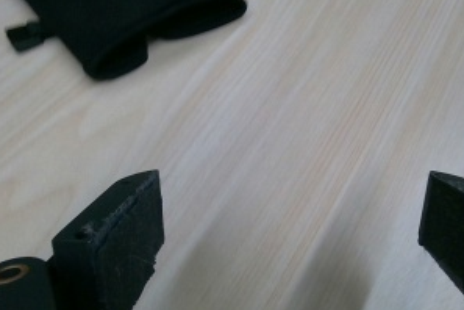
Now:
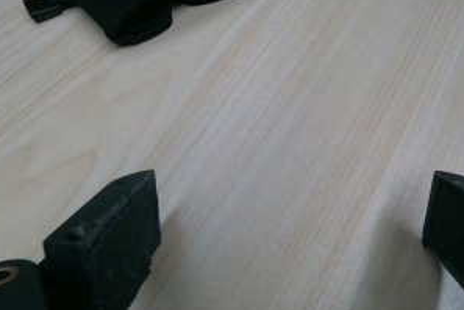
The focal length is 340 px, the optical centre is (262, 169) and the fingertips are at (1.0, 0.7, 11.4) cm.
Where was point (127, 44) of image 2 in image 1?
[104, 78]
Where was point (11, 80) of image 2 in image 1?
out of view
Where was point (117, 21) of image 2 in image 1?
[98, 58]
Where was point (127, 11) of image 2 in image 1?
[108, 50]
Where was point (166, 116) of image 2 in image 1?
[139, 153]
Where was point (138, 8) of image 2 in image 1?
[115, 46]
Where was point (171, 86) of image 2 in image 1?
[144, 123]
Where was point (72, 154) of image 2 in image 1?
[52, 188]
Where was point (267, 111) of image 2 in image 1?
[238, 140]
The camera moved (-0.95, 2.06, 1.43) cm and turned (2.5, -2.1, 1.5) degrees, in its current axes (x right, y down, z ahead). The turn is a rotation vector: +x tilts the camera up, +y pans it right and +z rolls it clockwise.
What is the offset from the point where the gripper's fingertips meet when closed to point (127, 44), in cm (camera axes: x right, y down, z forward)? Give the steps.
Match in image 1: (104, 78)
Lens distortion: small
Without the rotation = (104, 78) rotated by (-2.5, 2.1, -1.5) degrees = (118, 99)
Shift in y = 99 - 44 = 55 px
Pixels from centre = 99 - 169 = -70 px
Depth = (focal length * move down - pixels from centre * move ahead) / shift = (340 * 2.06 - (-70) * 1.43) / 55 = (700.4 - (-100.1)) / 55 = 800.5 / 55 = 14.6 cm
Right of the camera = (x - centre x) * depth / focal length = (127 - 262) * 14.6 / 340 = -5.8 cm
Down from the camera = (y - centre y) * depth / focal length = (44 - 169) * 14.6 / 340 = -5.4 cm
From the fingertips = (right, down, depth) - fingertips = (-5.8, -5.4, 14.6) - (1.0, 0.7, 11.4) = (-6.8, -6.1, 3.2) cm
Would the fingertips close on that exact spot? no
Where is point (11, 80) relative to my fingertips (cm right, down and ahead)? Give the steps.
Match in image 1: out of view, so can't triangulate
Depth by eye ~ 13.4 cm
Right of the camera = (x - centre x) * depth / focal length = (11 - 262) * 13.4 / 340 = -9.9 cm
Down from the camera = (y - centre y) * depth / focal length = (80 - 169) * 13.4 / 340 = -3.5 cm
From the fingertips = (right, down, depth) - fingertips = (-9.9, -3.5, 13.4) - (1.0, 0.7, 11.4) = (-10.9, -4.2, 2.0) cm
Would the fingertips close on that exact spot? no
